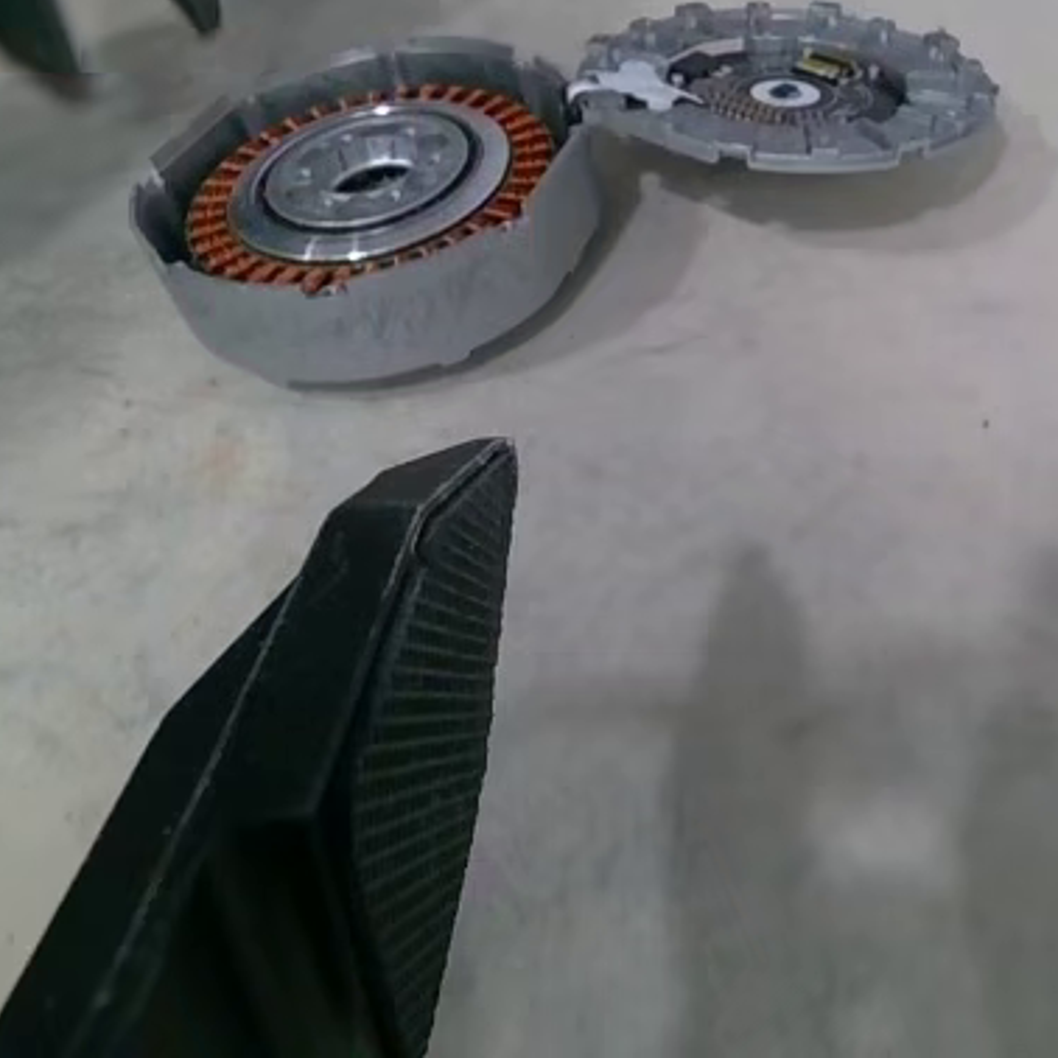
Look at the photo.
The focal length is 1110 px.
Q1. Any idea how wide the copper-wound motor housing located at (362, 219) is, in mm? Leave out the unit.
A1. 68

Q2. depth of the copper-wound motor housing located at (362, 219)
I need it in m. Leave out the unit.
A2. 0.171

